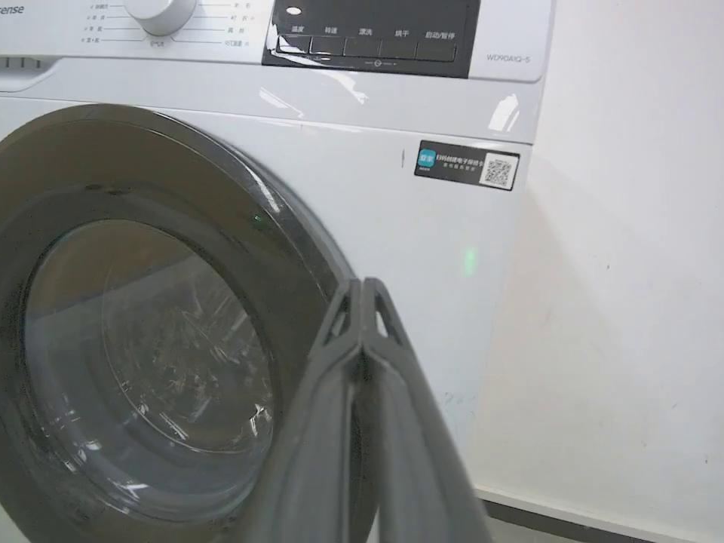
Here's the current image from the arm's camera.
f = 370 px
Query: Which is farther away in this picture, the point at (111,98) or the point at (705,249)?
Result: The point at (705,249).
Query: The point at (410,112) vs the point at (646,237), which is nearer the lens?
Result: The point at (410,112).
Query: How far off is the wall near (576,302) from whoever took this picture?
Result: 734 millimeters.
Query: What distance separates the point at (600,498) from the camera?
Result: 788 millimeters.
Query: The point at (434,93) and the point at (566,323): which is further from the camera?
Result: The point at (566,323).
